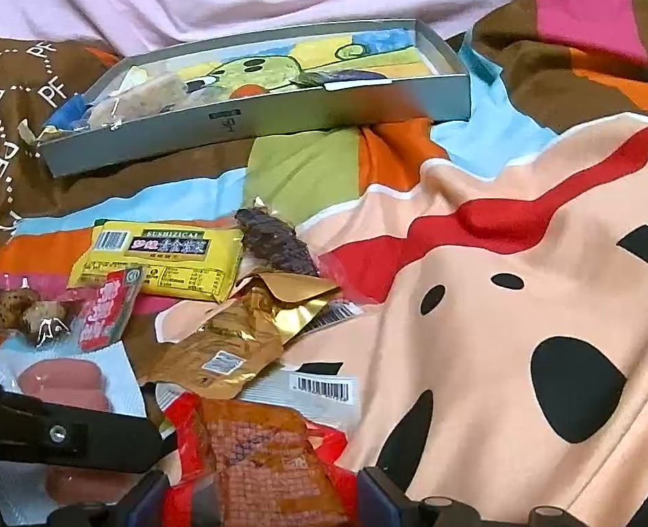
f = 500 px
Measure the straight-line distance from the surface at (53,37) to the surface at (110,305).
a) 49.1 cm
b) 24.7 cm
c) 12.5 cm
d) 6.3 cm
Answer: a
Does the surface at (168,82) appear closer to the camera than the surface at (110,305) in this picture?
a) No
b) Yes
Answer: a
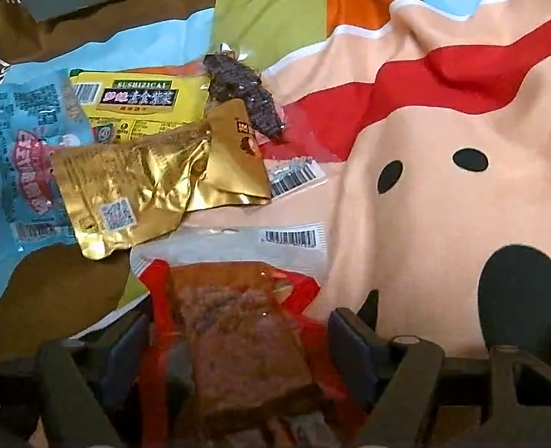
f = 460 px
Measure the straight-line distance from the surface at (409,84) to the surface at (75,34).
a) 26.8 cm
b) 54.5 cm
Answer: a
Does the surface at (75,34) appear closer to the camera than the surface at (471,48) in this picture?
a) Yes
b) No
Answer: b
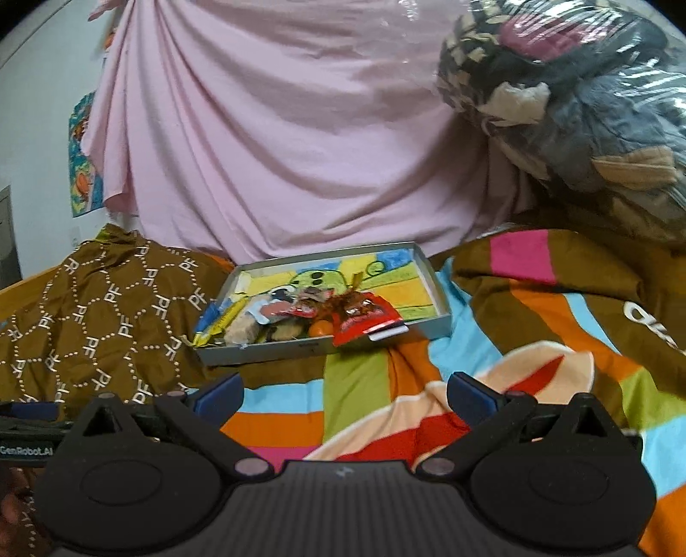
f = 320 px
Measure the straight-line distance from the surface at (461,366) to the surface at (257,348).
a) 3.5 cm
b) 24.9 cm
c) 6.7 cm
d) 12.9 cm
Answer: b
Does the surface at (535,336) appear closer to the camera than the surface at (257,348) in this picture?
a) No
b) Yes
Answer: b
